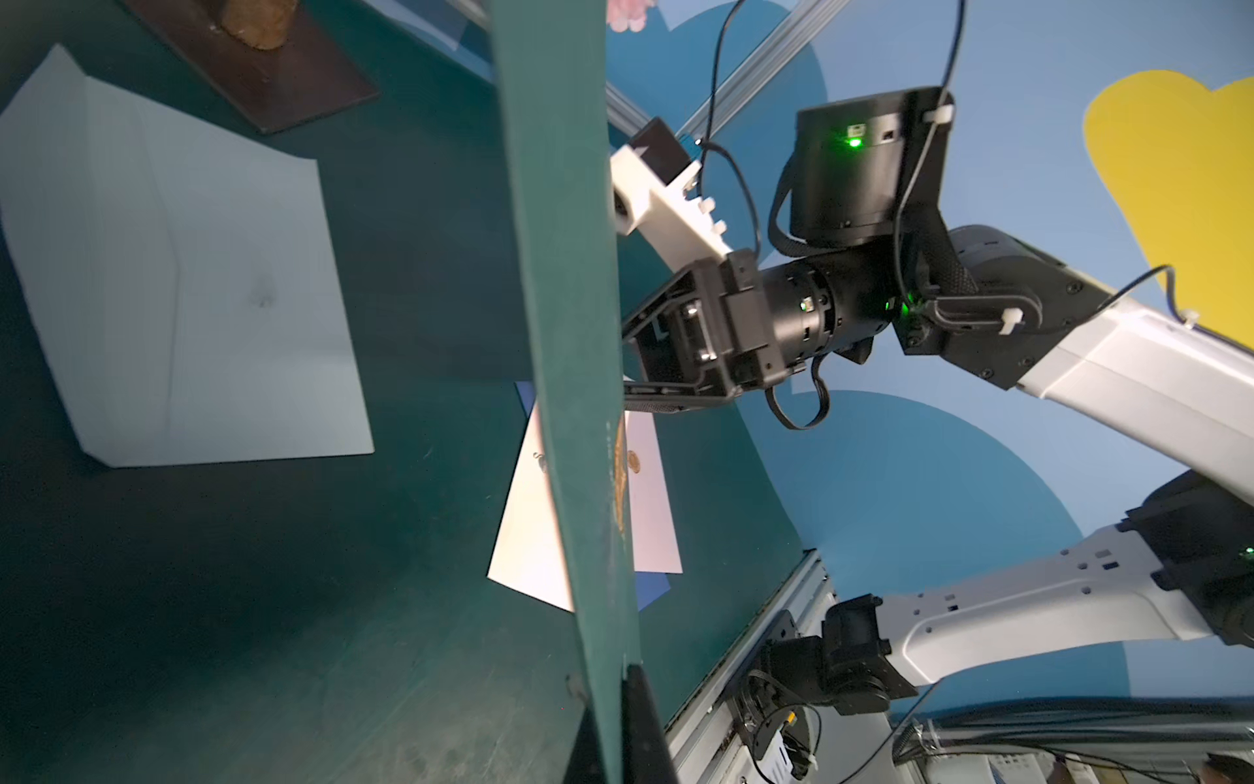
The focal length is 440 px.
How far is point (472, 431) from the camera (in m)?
0.330
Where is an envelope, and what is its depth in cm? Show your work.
Pixel: (167, 235)
Edges: (138, 96), (212, 462)
Apparent size = sqrt((212 - 138)^2 + (462 - 96)^2) = 373 px
Real size: about 20.7 cm
Depth = focal length * real size / apparent size = 440 * 20.7 / 373 = 24.4 cm
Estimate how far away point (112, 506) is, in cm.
18.7
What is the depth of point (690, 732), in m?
0.381
